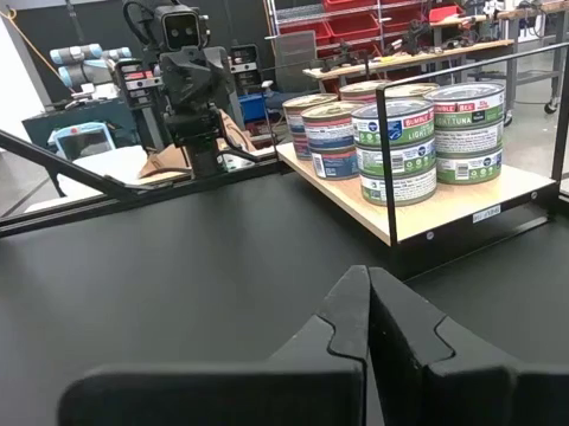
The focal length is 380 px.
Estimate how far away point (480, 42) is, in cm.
335.3
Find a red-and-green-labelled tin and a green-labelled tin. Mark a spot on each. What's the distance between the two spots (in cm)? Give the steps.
Red-and-green-labelled tin: at (468, 102), depth ≈ 38.2 cm
Green-labelled tin: at (471, 170), depth ≈ 40.9 cm
Offset across the image ≈ 6.7 cm
Depth offset = 40.9 - 38.2 = 2.7 cm
Straight-line distance = √(offset across the image² + depth offset²) = √(6.7² + 2.7²) = 7.2 cm
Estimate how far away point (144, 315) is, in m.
0.374
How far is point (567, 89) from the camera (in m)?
0.358
